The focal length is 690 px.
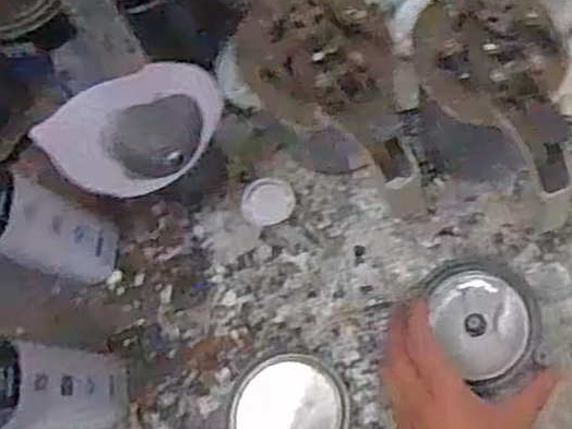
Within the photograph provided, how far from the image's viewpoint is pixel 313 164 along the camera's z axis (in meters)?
0.626

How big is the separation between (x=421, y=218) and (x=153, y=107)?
23.6 centimetres

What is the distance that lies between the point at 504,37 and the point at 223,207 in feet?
1.013

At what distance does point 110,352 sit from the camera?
621 millimetres

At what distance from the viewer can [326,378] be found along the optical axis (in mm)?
572

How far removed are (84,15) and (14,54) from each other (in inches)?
4.04

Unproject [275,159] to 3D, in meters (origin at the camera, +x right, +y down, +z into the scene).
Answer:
(-0.005, -0.049, 0.635)

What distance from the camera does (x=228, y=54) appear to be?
63.6cm

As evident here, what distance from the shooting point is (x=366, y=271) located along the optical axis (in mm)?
591

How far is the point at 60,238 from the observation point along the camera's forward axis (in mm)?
578

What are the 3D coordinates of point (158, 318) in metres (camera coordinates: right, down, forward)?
(-0.100, 0.086, 0.630)

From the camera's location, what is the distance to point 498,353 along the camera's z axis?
20.67 inches

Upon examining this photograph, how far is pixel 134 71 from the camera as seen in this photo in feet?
1.888

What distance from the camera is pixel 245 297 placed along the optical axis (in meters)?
0.616

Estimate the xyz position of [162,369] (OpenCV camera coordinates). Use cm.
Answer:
(-9.4, 12.6, 61.5)

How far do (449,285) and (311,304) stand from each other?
12.2cm

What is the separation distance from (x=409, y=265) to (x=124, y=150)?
245 mm

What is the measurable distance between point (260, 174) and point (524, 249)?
9.56 inches
